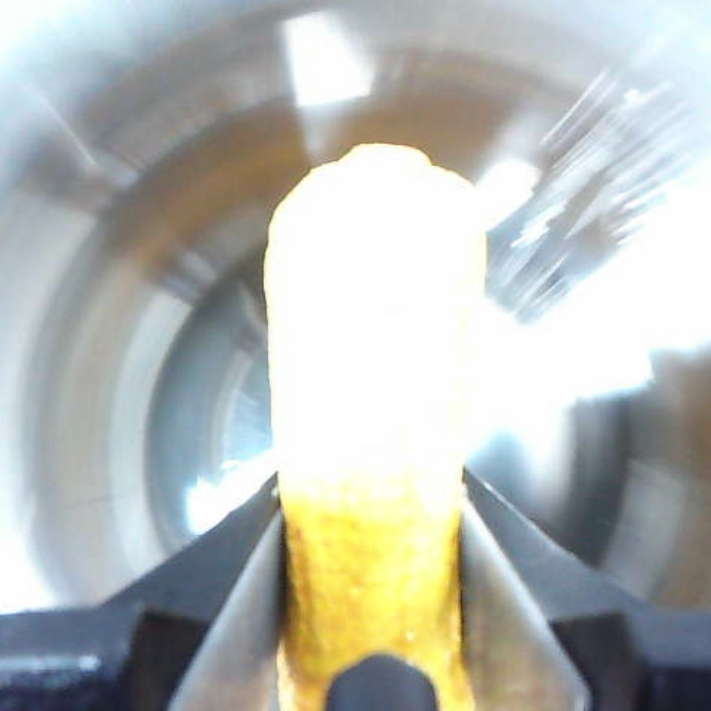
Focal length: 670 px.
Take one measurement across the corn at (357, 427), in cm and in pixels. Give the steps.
True size ≈ 3.1 cm
Edges: (273, 427), (459, 427)
Size in pixels = 459 - 273 = 186 px
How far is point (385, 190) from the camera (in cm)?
9.9
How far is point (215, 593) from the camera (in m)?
0.086
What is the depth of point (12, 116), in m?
0.264
